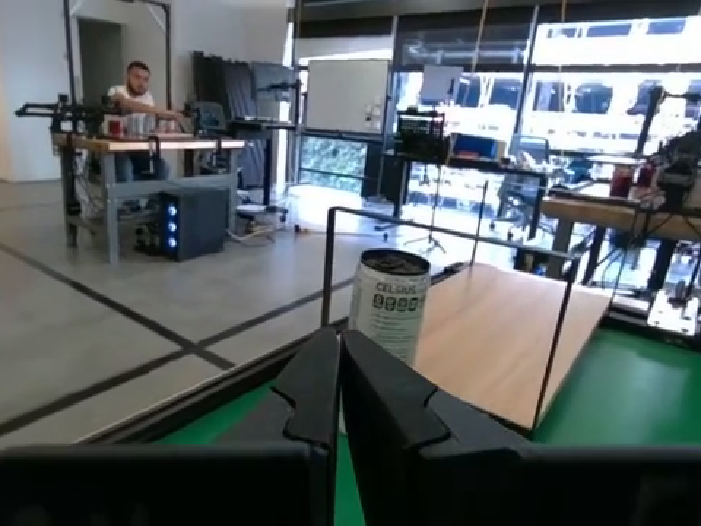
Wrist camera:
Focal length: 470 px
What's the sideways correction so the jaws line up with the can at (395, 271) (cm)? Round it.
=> From here, 6 centimeters right.
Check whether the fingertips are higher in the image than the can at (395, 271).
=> No.
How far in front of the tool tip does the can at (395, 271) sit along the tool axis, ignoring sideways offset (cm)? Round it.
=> Approximately 23 centimeters.
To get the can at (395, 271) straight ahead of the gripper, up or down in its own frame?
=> It's down in the gripper's frame.
